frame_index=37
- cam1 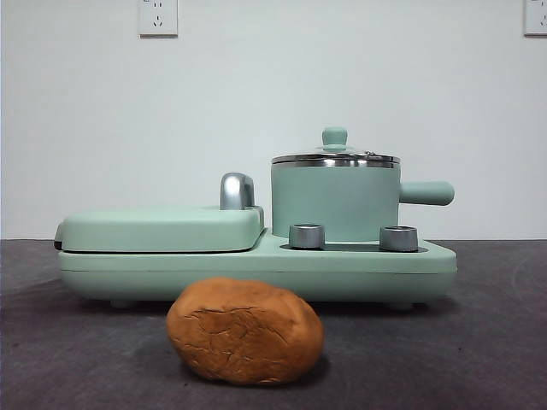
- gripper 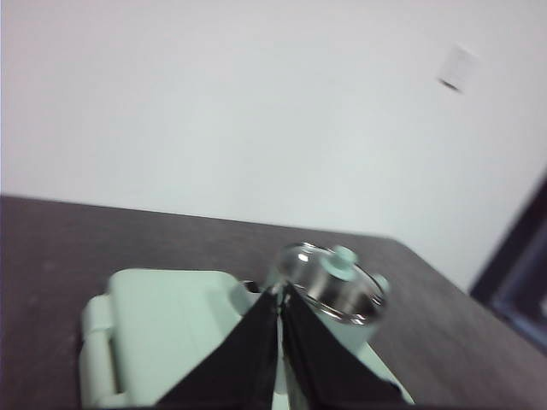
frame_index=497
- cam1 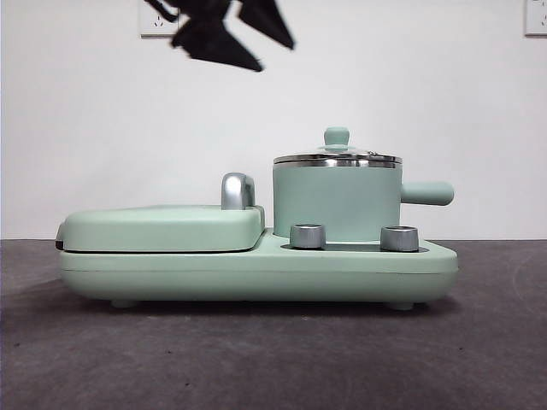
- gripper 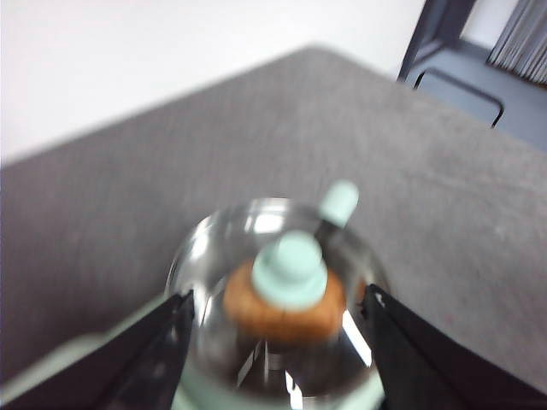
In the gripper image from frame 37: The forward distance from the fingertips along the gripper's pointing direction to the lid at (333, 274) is thirty-two centimetres.
